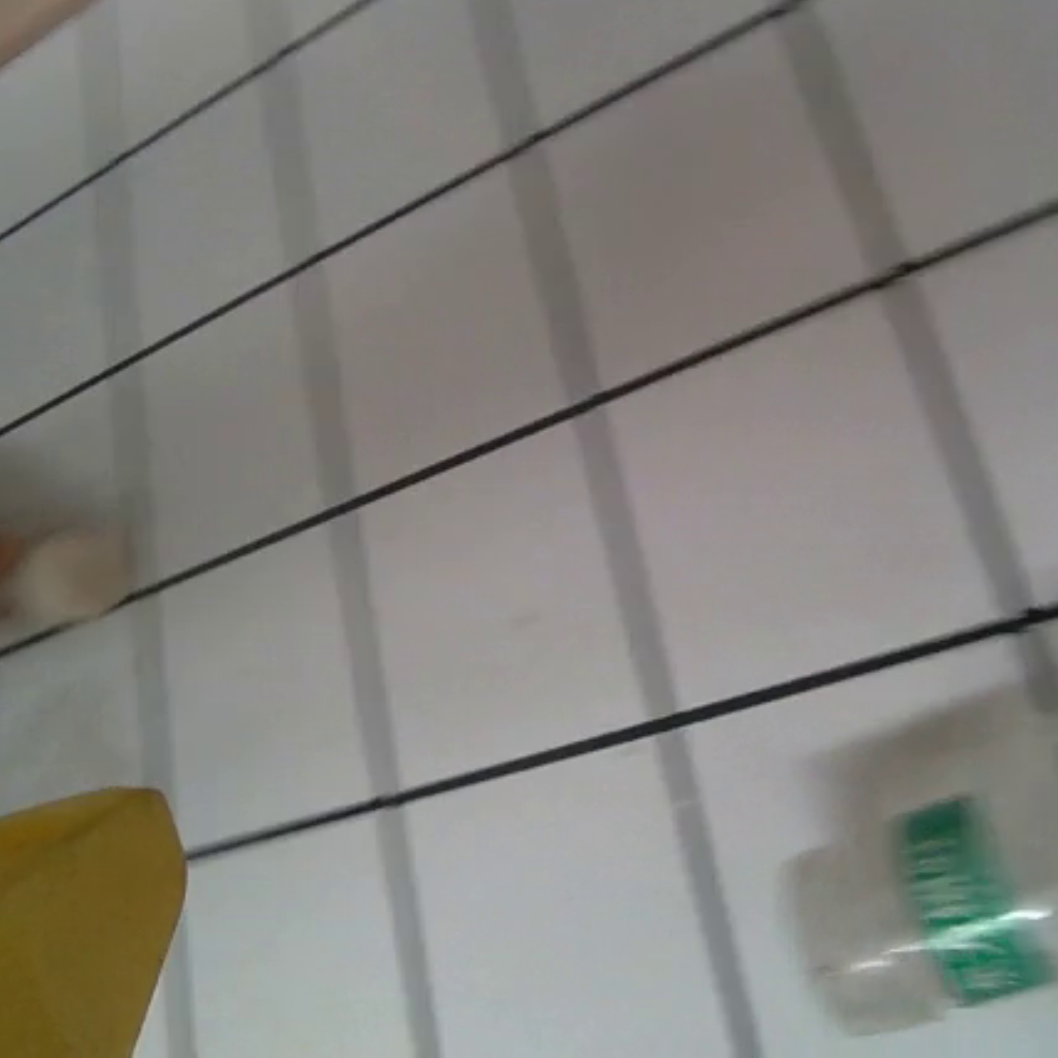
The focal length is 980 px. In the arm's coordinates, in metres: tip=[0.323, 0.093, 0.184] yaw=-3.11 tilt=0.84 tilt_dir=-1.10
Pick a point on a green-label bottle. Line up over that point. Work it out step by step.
Green-label bottle: pixel (928, 918)
Going straight down, the gripper lands at: (947, 779)
Offset right in the picture ≈ 0.001 m
Offset up in the picture ≈ -0.025 m
Picture right, in the arm's axes = (cos(yaw), sin(yaw)) = (cos(-3.11), sin(-3.11)) = (-1.000, -0.032)
Picture up, in the arm's axes = (-sin(yaw), cos(yaw)) = (0.032, -1.000)
Move = offset right * picture right + offset up * picture up = 0.001 * (-1.000, -0.032) + (-0.025) * (0.032, -1.000) = (-0.002, 0.025) m
Goal = tip + move = (0.323, 0.093) + (-0.002, 0.025) = (0.321, 0.118) m
Length of the move = sqrt((-0.002)^2 + 0.025^2) = 0.025 m
Lined up before the move (within 0.02 m)? 0.025 >= 0.02, so no
